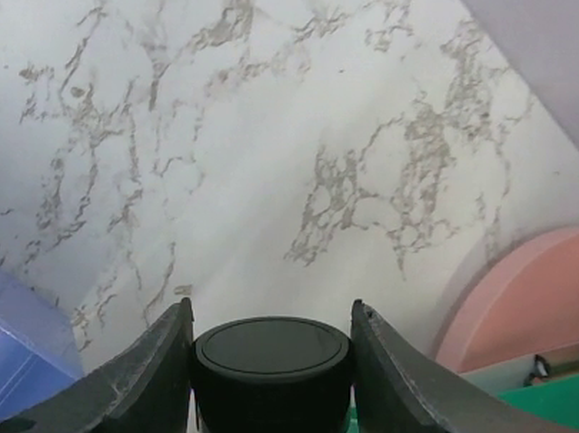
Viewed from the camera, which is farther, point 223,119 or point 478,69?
point 478,69

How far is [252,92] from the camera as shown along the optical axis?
219 millimetres

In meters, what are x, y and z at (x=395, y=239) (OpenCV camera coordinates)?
(0.046, 0.010, 0.244)

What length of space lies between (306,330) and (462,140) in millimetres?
147

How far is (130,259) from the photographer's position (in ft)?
0.666

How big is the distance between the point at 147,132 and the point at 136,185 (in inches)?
0.78

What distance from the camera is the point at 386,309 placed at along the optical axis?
0.243m

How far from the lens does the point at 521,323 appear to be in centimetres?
23.2

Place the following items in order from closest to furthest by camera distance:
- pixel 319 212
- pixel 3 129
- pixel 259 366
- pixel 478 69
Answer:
1. pixel 259 366
2. pixel 3 129
3. pixel 319 212
4. pixel 478 69

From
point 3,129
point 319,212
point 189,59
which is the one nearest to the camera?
point 3,129

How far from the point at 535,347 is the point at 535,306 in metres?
0.018

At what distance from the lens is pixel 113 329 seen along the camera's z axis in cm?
20.1

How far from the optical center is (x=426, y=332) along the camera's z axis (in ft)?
0.823

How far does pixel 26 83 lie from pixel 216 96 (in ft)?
0.218

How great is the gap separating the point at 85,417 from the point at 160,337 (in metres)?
0.040

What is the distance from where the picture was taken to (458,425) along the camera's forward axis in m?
0.071

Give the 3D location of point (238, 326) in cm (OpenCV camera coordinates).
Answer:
(-1.4, 2.9, 14.8)

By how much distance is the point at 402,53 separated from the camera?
9.57 inches

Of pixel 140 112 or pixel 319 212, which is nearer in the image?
pixel 140 112

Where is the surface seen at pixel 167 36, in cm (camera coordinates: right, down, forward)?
(-4.5, -6.6, 20.7)

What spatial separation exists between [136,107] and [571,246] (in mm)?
189

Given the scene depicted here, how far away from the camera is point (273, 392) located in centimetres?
11.8

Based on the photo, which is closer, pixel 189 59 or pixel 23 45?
pixel 23 45
